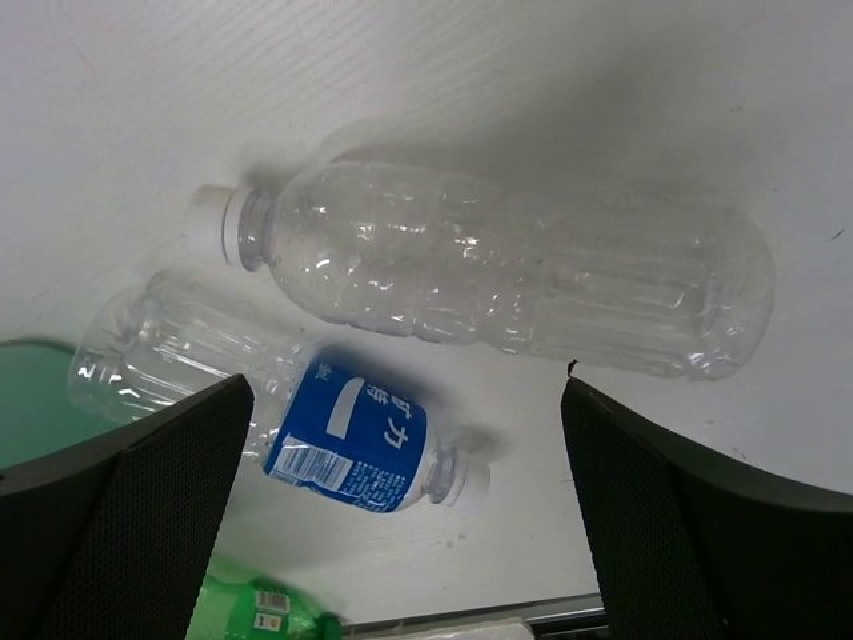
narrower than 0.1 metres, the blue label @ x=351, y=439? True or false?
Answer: True
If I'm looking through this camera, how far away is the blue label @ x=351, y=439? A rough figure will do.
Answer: I'd say 25 centimetres.
